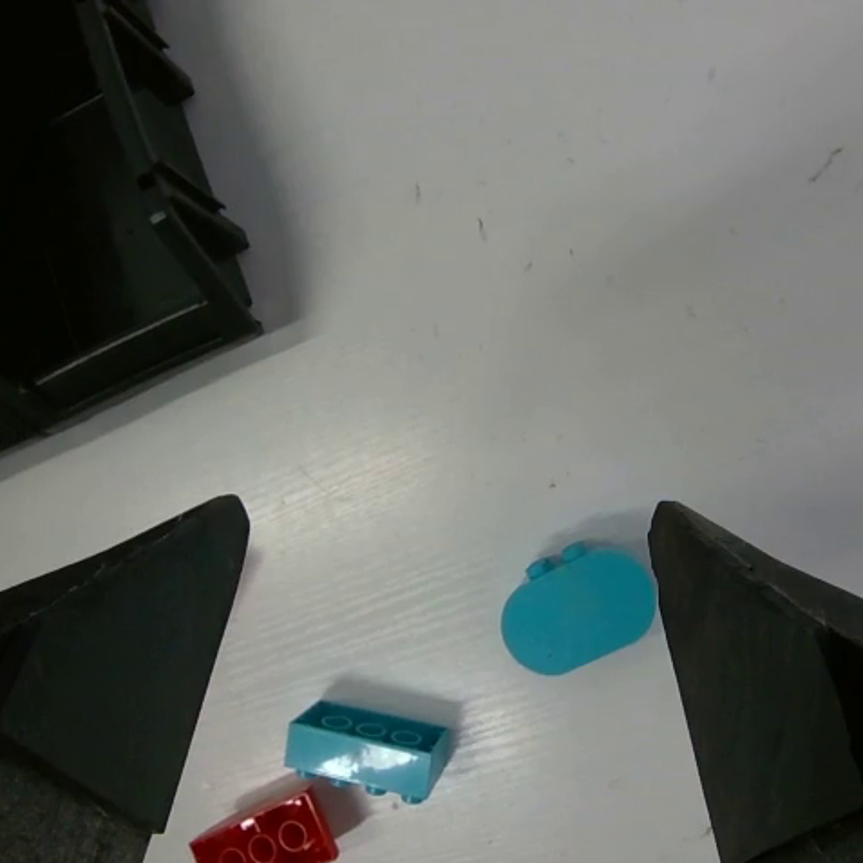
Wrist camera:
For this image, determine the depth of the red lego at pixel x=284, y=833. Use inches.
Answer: Roughly 12.3 in.
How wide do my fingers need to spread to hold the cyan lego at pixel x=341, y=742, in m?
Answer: Roughly 0.031 m.
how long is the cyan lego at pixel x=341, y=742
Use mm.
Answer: Roughly 67 mm.
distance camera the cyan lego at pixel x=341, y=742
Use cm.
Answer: Roughly 29.7 cm.
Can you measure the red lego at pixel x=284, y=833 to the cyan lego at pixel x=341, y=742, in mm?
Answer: Roughly 56 mm.
